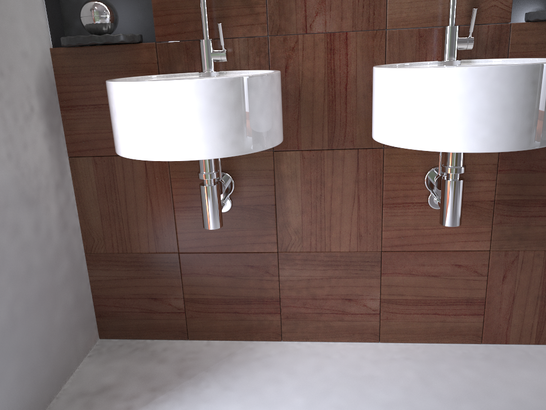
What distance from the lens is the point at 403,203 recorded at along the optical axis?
1.47 metres

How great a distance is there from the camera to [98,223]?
5.16 ft

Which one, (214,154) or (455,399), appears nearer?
(214,154)

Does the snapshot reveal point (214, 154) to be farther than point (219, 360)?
No

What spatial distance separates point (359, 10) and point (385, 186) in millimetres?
489

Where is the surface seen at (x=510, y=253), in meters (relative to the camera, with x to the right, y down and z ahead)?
(0.70, 0.14, 1.48)

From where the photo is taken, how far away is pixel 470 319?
61.3 inches

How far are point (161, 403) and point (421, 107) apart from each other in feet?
3.37

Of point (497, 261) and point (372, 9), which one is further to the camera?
point (497, 261)

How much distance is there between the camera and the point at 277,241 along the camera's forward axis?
1.54 metres

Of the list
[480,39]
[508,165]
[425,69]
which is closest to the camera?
[425,69]

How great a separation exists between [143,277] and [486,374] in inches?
42.5

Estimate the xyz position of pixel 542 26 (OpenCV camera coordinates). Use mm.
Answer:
(693, -459, 1296)

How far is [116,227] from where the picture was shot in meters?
1.57

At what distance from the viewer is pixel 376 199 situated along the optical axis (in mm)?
1471

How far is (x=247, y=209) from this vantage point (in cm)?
151

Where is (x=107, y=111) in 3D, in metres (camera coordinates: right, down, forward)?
(-0.49, -0.27, 1.46)

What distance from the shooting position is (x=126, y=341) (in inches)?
66.3

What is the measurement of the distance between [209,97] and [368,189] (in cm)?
62

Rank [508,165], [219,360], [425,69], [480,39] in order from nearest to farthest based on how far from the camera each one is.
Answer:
1. [425,69]
2. [480,39]
3. [508,165]
4. [219,360]

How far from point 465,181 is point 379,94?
47 cm

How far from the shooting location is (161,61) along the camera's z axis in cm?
141

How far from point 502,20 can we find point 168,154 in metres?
0.93
